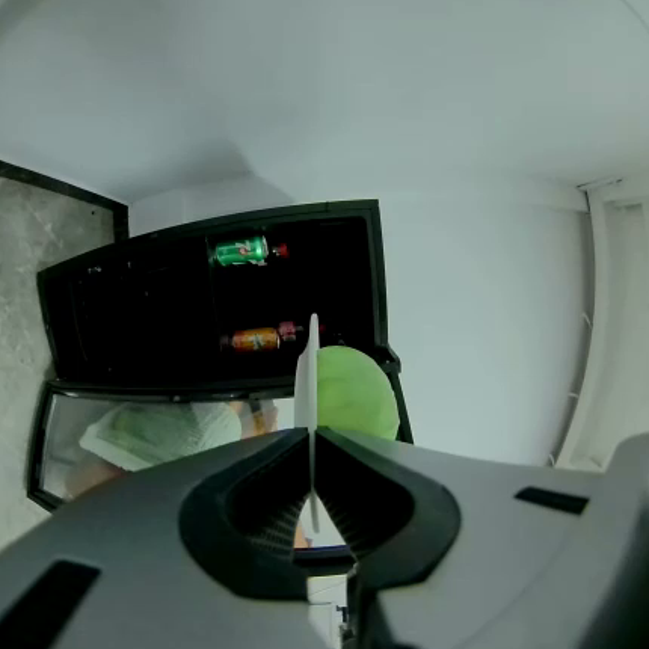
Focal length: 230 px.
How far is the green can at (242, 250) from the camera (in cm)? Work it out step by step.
True size ≈ 12.9 cm
Endpoints: (214, 252), (267, 249)
Apparent size = √((267 - 214)² + (252 - 249)²) = 53 px
Distance from the camera = focal length × true size / apparent size = 230 × 12.9 / 53 = 56.0 cm
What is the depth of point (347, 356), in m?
0.140
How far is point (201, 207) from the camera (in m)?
0.809
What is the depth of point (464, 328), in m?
0.932
